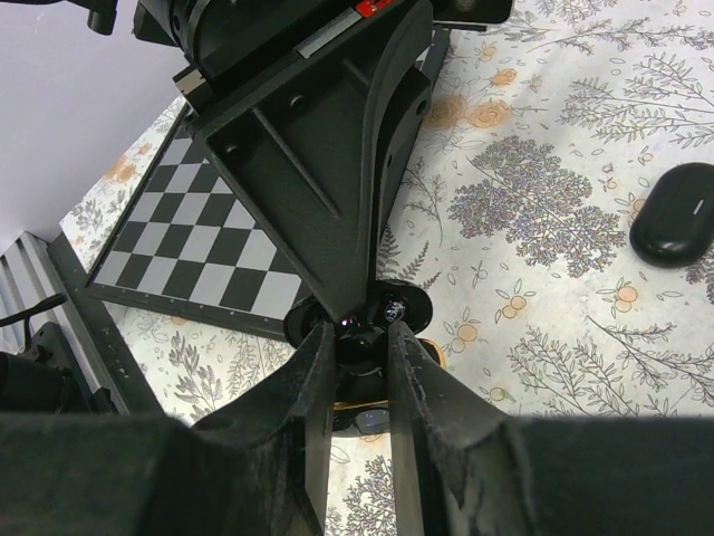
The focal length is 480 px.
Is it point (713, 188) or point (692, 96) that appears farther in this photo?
point (692, 96)

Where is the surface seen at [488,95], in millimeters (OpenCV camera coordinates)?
(107, -140, 391)

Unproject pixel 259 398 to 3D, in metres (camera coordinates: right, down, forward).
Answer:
(-0.018, 0.023, 0.087)

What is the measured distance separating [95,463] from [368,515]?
0.281 metres

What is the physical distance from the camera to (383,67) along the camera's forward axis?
17.2 centimetres

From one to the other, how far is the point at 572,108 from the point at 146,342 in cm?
40.1

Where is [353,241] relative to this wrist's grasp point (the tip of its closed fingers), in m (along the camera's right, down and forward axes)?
(-0.003, -0.029, 0.019)

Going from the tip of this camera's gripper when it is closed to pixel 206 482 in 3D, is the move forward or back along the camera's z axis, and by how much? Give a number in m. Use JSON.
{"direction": "back", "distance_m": 0.109}

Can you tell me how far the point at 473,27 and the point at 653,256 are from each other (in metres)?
0.156

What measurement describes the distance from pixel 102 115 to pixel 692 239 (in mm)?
662

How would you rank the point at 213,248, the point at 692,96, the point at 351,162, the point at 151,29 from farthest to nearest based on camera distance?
1. the point at 213,248
2. the point at 692,96
3. the point at 151,29
4. the point at 351,162

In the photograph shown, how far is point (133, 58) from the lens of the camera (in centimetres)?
62.1

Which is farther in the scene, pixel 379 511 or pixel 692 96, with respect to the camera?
pixel 692 96

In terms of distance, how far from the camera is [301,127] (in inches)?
7.05

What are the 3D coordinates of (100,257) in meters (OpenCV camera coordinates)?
(-0.261, -0.011, 0.493)

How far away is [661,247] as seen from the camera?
10.17 inches

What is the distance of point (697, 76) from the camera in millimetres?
317

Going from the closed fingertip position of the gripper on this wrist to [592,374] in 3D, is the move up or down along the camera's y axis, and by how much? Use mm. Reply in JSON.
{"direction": "down", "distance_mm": 39}

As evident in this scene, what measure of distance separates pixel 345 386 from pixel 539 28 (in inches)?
15.08

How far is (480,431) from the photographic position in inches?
2.68

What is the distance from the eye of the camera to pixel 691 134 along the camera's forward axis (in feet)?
0.984

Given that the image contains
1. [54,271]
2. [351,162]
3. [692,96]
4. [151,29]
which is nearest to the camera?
[351,162]

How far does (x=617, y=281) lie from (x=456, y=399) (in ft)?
0.773

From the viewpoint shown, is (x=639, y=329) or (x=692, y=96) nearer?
(x=639, y=329)

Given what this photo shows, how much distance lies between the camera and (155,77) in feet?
2.131

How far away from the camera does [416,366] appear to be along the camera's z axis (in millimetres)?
102

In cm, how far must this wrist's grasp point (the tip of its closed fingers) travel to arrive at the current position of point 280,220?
5.2
